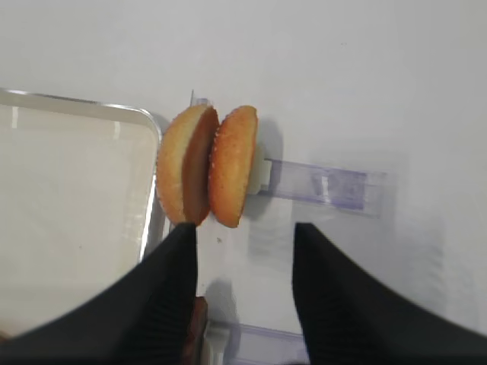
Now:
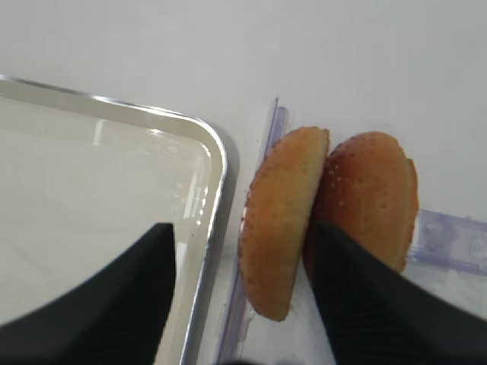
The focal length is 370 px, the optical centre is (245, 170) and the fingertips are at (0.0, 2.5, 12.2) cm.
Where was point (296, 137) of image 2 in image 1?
[186, 110]
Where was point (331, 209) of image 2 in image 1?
[212, 154]
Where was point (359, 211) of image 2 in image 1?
[222, 151]
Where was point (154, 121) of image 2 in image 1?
[114, 113]
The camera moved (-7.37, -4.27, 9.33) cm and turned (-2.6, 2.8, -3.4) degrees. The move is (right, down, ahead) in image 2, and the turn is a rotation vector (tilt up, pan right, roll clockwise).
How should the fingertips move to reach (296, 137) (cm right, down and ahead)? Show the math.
Match in image 1: (186, 110)
Lens distortion: small
Without the rotation = (186, 110) rotated by (2.6, -2.8, 3.4) degrees = (171, 88)
Disparity in x = 171 - 296 = -125 px
Pixels from centre = 171 - 245 = -74 px
Depth = (focal length * move right - pixels from centre * move ahead) / disparity = (370 * (-7.37) - (-74) * 9.33) / (-125) = (-2726.9 - (-690.42)) / (-125) = -2036.48 / (-125) = 16.3 cm
Right of the camera = (x - centre x) * depth / focal length = (296 - 245) * 16.3 / 370 = 2.2 cm
Down from the camera = (y - centre y) * depth / focal length = (137 - 170) * 16.3 / 370 = -1.5 cm
Offset = (right, down, depth) - fingertips = (2.2, -1.5, 16.3) - (0.0, 2.5, 12.2) = (2.2, -4.0, 4.1) cm
Is that point where the fingertips would close? no
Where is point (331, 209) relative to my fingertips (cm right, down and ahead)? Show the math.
Match in image 1: (212, 154)
Lens distortion: small
Without the rotation = (212, 154) rotated by (2.6, -2.8, 3.4) degrees = (195, 135)
Disparity in x = 195 - 331 = -136 px
Pixels from centre = 195 - 245 = -50 px
Depth = (focal length * move right - pixels from centre * move ahead) / disparity = (370 * (-7.37) - (-50) * 9.33) / (-136) = (-2726.9 - (-466.5)) / (-136) = -2260.4 / (-136) = 16.6 cm
Right of the camera = (x - centre x) * depth / focal length = (331 - 245) * 16.6 / 370 = 3.9 cm
Down from the camera = (y - centre y) * depth / focal length = (209 - 170) * 16.6 / 370 = 1.7 cm
Offset = (right, down, depth) - fingertips = (3.9, 1.7, 16.6) - (0.0, 2.5, 12.2) = (3.9, -0.8, 4.4) cm
Is that point where the fingertips would close? no
